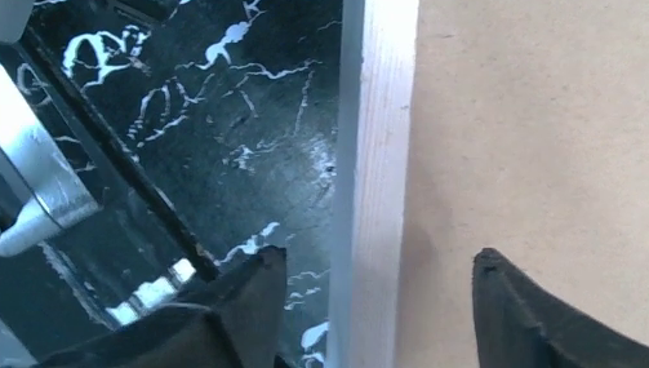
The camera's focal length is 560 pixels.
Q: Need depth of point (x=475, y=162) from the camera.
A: roughly 6.8 inches
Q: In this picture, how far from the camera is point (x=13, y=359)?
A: roughly 14.5 inches
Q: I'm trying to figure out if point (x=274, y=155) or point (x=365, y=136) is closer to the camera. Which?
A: point (x=365, y=136)
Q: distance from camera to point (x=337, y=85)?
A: roughly 11.9 inches
